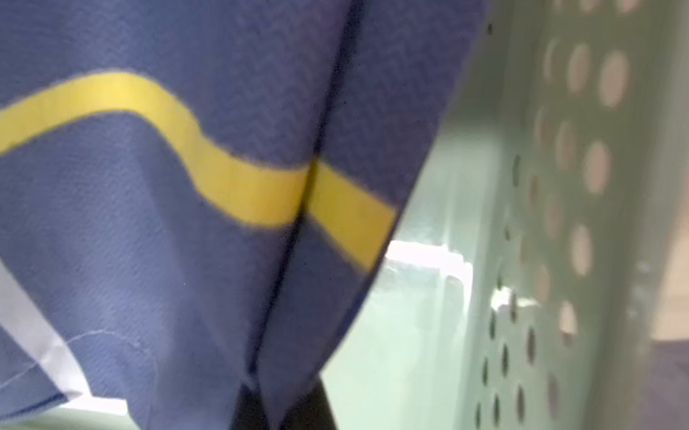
Operator: How far is the surface at (676, 428) from where the picture was taken?
Robot: Roughly 18.5cm from the viewpoint.
Operator: For this image, determine the depth of the surface at (676, 293).
Robot: That's 17.1cm.
Operator: I want to know how far the surface at (424, 353) is from the camera.
Robot: 19.0cm, roughly.
Operator: Which is more close to camera, the surface at (290, 417) or the surface at (681, 344)?
Robot: the surface at (290, 417)
Operator: What's the z-distance of the surface at (468, 305) from the camera?
Robot: Looks like 18.1cm.
Operator: How much distance separates the camera from the surface at (415, 260)?
Robot: 17.8cm.
